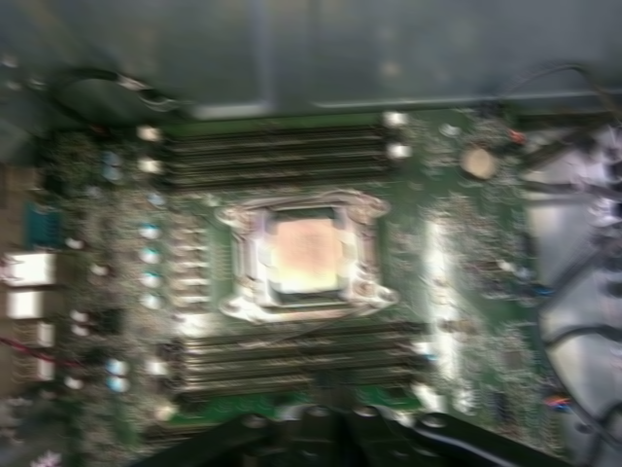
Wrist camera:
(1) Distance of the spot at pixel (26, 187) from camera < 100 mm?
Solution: no
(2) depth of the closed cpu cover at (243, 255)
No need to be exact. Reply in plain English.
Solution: I'd say 232 mm.
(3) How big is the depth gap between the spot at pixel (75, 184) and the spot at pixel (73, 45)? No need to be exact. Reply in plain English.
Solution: Just about 67 mm.
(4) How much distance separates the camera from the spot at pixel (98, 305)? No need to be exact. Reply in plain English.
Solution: I'd estimate 229 mm.
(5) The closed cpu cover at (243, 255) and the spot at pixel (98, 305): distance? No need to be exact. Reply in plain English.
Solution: Somewhere around 91 mm.
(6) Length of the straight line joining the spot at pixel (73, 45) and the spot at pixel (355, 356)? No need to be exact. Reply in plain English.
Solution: My estimate is 212 mm.
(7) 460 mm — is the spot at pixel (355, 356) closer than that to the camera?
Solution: yes
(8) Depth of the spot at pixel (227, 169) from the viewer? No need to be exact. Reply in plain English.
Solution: I'd estimate 239 mm.
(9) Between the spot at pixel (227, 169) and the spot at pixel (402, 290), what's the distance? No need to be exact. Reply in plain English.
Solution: Approximately 131 mm.
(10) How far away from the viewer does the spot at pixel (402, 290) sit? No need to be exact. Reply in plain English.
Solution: 236 mm or so.
